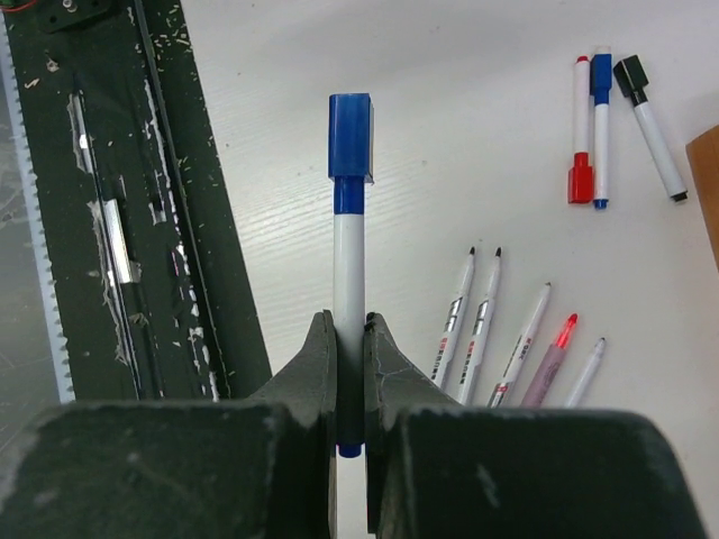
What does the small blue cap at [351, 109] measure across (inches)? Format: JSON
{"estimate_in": 0.5}
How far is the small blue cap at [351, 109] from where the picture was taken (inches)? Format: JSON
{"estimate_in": 4.8}
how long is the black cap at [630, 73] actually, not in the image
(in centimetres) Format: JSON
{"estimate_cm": 3.2}
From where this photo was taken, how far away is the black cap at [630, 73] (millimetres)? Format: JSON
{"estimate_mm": 296}
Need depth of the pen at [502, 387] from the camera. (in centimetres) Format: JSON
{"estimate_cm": 29.0}
